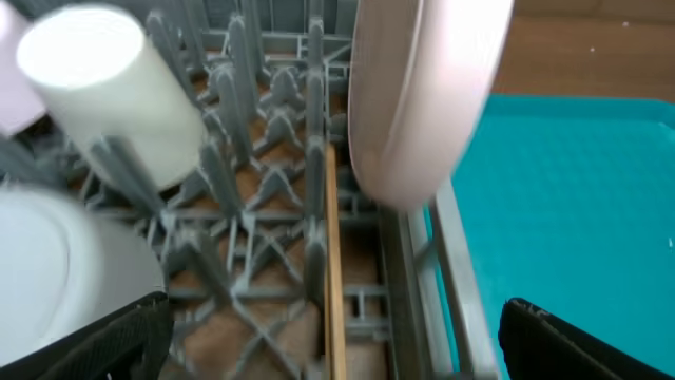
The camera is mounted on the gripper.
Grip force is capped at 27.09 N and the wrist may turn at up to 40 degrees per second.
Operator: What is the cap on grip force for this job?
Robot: The grip force is capped at 27.09 N.
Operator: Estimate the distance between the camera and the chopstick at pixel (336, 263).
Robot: Looks like 195 millimeters.
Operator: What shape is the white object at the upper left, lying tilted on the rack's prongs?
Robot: Roughly a cylinder
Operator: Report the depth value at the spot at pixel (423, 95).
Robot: Looks like 115 millimeters.
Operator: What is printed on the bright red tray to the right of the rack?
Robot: The tray to the right of the rack is turquoise, not red, and no printing can be seen on it.
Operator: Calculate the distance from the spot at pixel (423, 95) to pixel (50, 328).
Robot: My estimate is 150 millimeters.
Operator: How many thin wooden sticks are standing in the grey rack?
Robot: Just one
